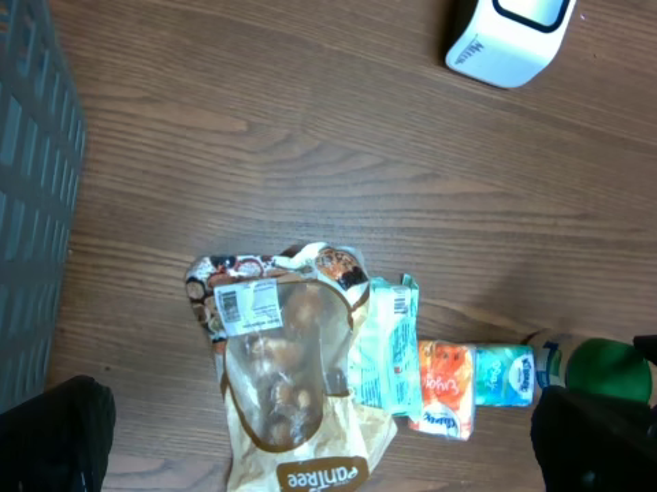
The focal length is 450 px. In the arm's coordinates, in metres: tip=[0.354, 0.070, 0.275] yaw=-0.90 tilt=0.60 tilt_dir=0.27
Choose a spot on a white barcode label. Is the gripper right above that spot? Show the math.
White barcode label: at (249, 309)
Going straight down, the gripper lands at: (230, 320)
Offset right in the image: about 0.013 m
Offset up in the image: about 0.009 m
Image right, in the arm's axes = (cos(yaw), sin(yaw)) = (cos(-0.90), sin(-0.90)) = (0.622, -0.783)
Image up, in the arm's axes = (-sin(yaw), cos(yaw)) = (0.783, 0.622)
Move = offset right * image right + offset up * image up = 0.013 * (0.622, -0.783) + 0.009 * (0.783, 0.622) = (0.015, -0.005) m
Goal = tip + move = (0.354, 0.070) + (0.015, -0.005) = (0.369, 0.065) m
Distance to move = sqrt(0.015^2 + (-0.005)^2) = 0.016 m
Lined up (within 0.02 m)? 0.016 < 0.02, so yes
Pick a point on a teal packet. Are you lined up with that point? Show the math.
Teal packet: at (504, 361)
Going straight down, the gripper lands at: (230, 320)
Offset right in the image: about 0.243 m
Offset up in the image: about -0.040 m
Image right, in the arm's axes = (cos(yaw), sin(yaw)) = (cos(-0.90), sin(-0.90)) = (0.622, -0.783)
Image up, in the arm's axes = (-sin(yaw), cos(yaw)) = (0.783, 0.622)
Move = offset right * image right + offset up * image up = 0.243 * (0.622, -0.783) + (-0.040) * (0.783, 0.622) = (0.120, -0.215) m
Goal = tip + move = (0.354, 0.070) + (0.120, -0.215) = (0.474, -0.145) m
Distance to move = sqrt(0.120^2 + (-0.215)^2) = 0.246 m
Lined up (within 0.02 m)? 0.246 >= 0.02, so no
